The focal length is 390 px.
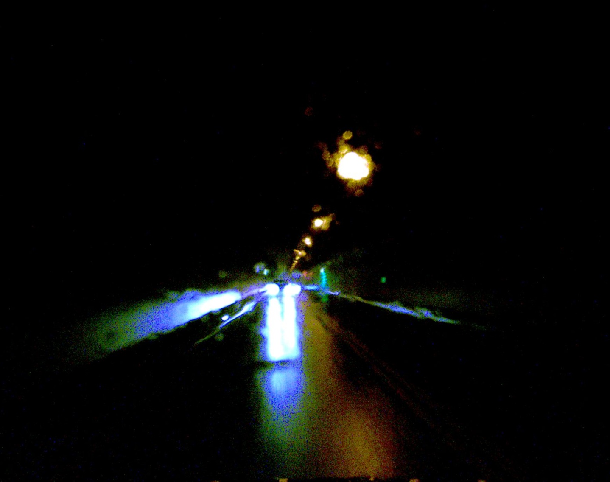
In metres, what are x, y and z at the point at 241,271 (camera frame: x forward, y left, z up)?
(31.65, 5.23, -2.48)

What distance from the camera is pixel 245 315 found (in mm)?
17948

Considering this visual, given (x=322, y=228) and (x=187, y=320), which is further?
(x=322, y=228)

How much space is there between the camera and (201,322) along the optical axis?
13.9 meters

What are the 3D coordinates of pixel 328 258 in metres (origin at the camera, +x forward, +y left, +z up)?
(56.71, -3.50, -2.58)

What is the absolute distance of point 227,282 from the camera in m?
23.4

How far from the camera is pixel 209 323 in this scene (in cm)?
1353

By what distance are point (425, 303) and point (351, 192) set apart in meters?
7.10

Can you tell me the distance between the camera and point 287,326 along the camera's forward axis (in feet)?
43.1

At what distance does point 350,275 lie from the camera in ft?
134

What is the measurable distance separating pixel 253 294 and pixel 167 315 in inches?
1125

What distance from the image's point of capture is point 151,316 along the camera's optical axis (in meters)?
9.72

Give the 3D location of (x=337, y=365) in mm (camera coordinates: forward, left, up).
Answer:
(7229, -619, -2375)

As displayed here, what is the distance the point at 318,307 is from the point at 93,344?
15.9 meters

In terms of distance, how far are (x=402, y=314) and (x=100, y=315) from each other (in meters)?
12.8

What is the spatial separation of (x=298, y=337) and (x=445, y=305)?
8259 mm

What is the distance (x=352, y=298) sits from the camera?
29702 mm

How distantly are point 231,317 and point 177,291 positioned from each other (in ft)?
12.9

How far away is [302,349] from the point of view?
8926mm
